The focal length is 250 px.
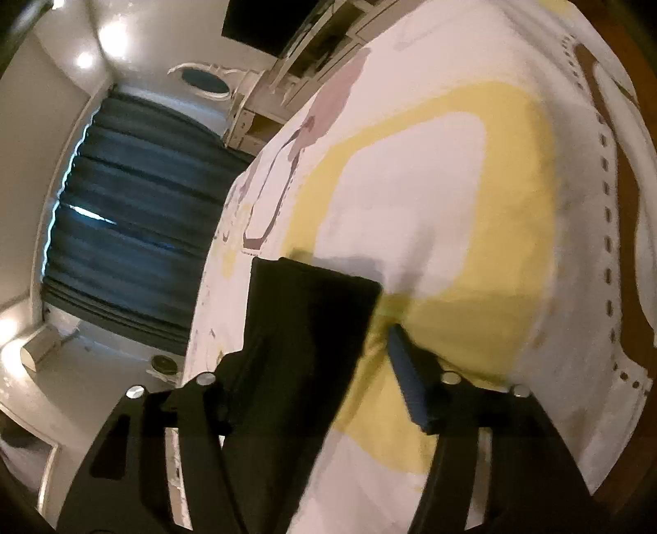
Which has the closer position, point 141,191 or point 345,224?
point 345,224

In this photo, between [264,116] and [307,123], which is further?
[264,116]

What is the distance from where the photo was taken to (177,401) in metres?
0.06

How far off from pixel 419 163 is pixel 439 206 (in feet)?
0.11

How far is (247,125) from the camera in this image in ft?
6.69

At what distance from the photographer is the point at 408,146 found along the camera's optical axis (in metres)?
0.13

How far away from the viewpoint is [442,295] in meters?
0.09

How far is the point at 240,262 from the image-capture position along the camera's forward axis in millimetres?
415

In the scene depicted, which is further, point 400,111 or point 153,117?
point 153,117

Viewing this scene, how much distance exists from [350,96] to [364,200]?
17.4 centimetres

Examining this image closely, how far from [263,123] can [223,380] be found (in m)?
2.39

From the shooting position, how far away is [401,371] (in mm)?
83

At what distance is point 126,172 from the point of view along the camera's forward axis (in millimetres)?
2156

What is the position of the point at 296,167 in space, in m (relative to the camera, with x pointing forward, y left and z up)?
(0.306, 0.042, 0.127)

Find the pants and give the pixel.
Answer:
(303, 325)

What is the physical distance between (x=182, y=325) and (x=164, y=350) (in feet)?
1.46

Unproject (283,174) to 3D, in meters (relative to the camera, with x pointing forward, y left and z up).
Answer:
(0.350, 0.067, 0.134)

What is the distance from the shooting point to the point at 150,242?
2452mm
